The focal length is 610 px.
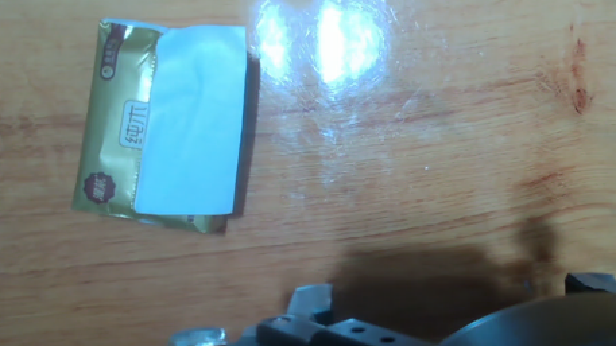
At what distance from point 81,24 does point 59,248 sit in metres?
0.157

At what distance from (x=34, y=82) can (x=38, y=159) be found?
0.054 metres

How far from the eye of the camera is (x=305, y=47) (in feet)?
1.384

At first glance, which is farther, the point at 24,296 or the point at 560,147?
the point at 24,296

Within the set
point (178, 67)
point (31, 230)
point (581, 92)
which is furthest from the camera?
point (31, 230)

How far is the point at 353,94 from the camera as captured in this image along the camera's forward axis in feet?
1.384

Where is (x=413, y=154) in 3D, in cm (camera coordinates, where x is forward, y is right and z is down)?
(42.2, 7.3, -1.3)

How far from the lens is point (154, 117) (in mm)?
371

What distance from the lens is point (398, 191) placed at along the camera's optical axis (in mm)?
424

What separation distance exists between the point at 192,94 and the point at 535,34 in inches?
9.29

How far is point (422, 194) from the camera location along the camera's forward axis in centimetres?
42.3

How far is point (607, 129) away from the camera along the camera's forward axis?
0.413 m

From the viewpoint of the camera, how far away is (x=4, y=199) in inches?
17.37

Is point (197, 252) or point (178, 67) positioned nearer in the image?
point (178, 67)

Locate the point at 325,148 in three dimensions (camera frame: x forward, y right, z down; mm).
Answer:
(425, 12, -17)

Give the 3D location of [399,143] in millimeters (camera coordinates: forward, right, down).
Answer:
(422, 64, -21)

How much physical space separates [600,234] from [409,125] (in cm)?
15.3

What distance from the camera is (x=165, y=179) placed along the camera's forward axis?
372 millimetres

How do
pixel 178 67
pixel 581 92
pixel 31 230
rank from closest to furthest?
pixel 178 67 < pixel 581 92 < pixel 31 230

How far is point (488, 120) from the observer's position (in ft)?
1.371

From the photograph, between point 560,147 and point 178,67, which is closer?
point 178,67
